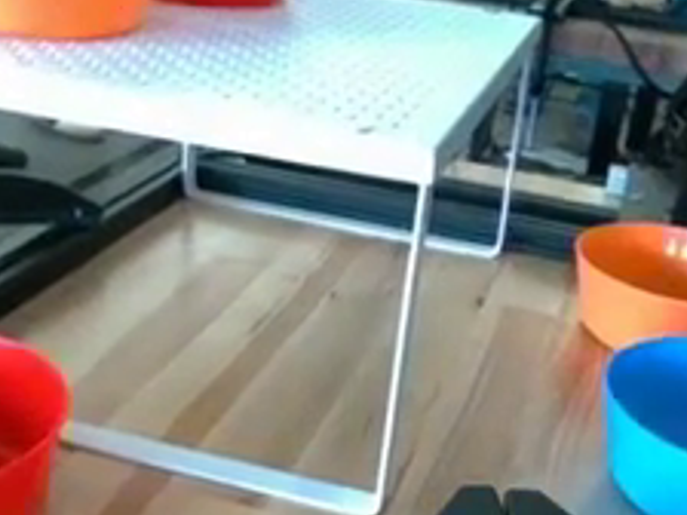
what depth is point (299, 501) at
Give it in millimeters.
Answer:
around 413 mm
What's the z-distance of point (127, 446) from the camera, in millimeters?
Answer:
around 441 mm
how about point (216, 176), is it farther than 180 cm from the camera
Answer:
no
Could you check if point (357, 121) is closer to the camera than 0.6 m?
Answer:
yes
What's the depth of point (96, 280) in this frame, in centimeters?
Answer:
around 60.1 cm
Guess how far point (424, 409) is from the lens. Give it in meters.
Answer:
around 0.491 m
